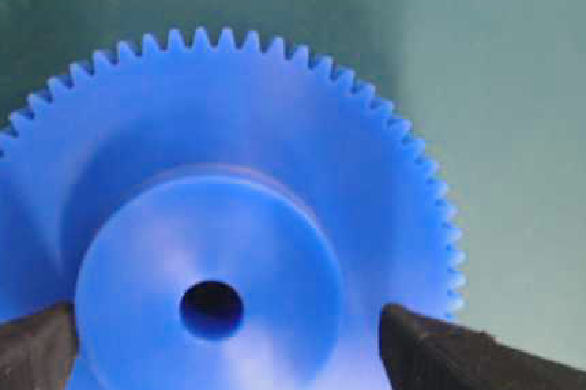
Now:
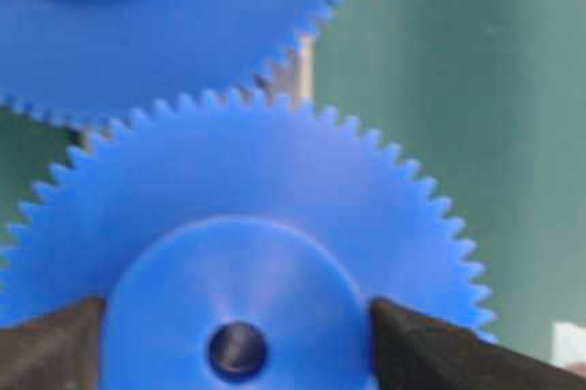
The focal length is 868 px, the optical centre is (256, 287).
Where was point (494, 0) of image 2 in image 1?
out of view
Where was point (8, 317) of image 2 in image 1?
moved
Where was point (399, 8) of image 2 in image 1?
out of view
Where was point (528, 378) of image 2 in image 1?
on the gripper
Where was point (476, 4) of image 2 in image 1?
out of view
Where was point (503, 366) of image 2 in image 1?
on the gripper
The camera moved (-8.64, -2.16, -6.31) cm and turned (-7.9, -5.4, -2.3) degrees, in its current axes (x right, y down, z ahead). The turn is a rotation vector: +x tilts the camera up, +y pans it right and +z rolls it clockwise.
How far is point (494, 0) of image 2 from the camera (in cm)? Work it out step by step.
Same point in image 1: out of view, so can't triangulate
Estimated depth ≈ 22.0 cm
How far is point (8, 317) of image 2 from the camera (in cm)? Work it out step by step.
Same point in image 1: it moved, so can't triangulate
Estimated depth ≈ 15.5 cm
